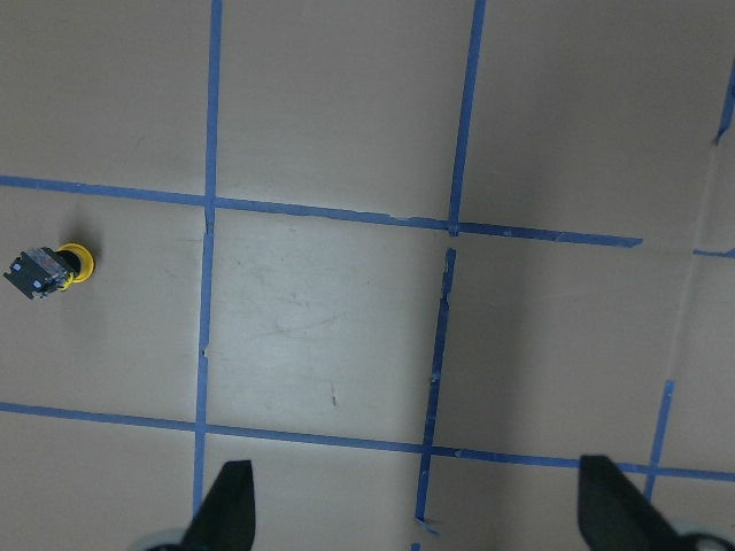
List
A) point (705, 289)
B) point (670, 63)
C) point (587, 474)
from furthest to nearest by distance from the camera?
point (705, 289), point (670, 63), point (587, 474)

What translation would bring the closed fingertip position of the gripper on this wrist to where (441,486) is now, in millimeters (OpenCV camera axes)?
(63, 170, 413)

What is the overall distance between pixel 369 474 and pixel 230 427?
0.515ft

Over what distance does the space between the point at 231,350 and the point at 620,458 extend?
0.427m

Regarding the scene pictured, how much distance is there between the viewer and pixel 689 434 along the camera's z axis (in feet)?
1.832

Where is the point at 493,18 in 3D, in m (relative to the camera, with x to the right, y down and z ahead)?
(0.111, -0.235, 0.487)

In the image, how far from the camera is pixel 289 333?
0.545 meters

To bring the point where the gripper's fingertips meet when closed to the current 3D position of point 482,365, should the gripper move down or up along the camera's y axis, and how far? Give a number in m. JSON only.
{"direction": "down", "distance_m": 0.036}

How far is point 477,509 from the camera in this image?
0.578 m

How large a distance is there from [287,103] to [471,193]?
19.5 cm

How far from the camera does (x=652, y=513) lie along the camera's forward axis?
11.3 cm

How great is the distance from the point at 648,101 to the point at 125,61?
1.615ft

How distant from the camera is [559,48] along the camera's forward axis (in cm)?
49.0

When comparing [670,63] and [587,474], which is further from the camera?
[670,63]

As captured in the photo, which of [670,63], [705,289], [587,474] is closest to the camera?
[587,474]

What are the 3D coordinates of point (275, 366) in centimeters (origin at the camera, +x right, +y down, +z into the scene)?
(-10.1, 9.6, 55.2)

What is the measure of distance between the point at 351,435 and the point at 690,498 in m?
0.373

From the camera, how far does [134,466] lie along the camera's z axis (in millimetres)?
575

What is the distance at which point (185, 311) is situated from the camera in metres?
0.542

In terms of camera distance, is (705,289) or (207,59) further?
(705,289)

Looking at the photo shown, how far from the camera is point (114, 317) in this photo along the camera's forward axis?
0.545m

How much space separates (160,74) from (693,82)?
499mm

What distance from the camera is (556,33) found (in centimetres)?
48.8

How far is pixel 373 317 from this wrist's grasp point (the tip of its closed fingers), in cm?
38.0

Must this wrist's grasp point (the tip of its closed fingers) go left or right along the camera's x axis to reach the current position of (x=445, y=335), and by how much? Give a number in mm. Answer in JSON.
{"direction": "right", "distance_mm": 62}

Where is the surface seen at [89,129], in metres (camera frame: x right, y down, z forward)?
(-0.273, -0.140, 0.511)

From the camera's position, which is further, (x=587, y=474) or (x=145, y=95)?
(x=145, y=95)
